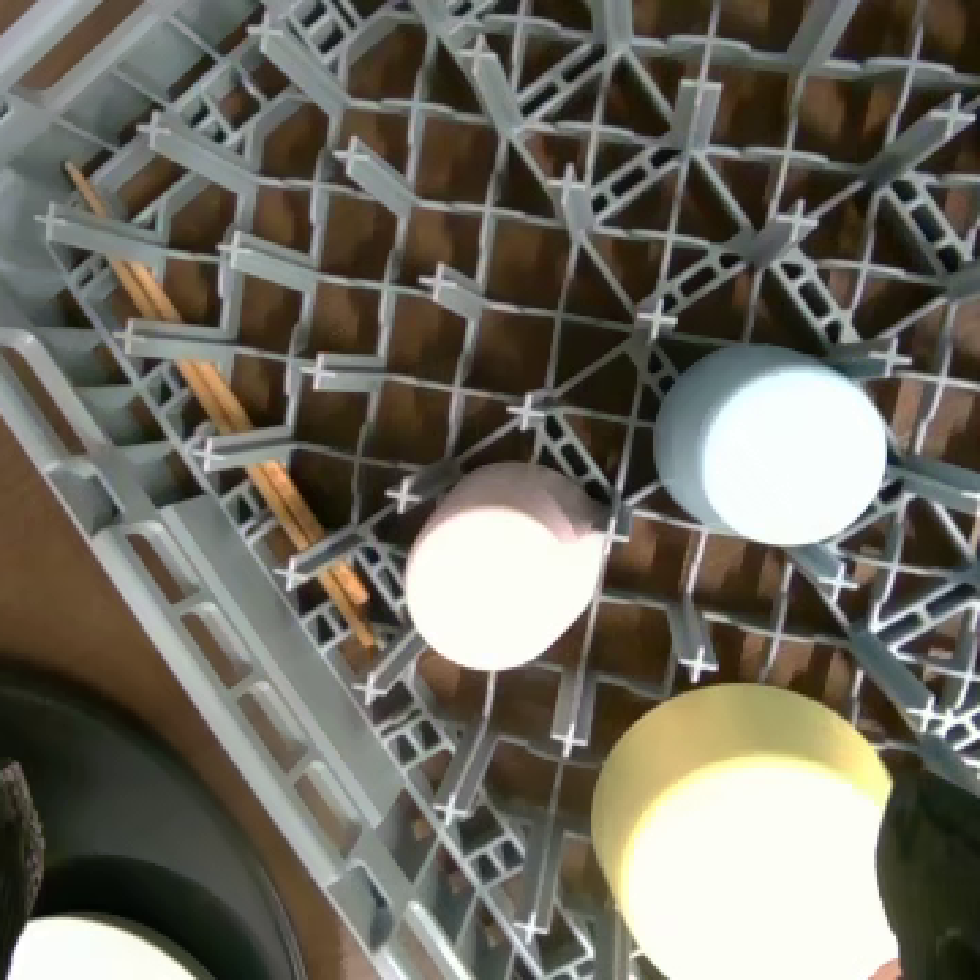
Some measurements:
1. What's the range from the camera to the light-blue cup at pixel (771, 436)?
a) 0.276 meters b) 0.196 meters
a) 0.276 meters
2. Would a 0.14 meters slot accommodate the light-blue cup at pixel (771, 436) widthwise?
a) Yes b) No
a) Yes
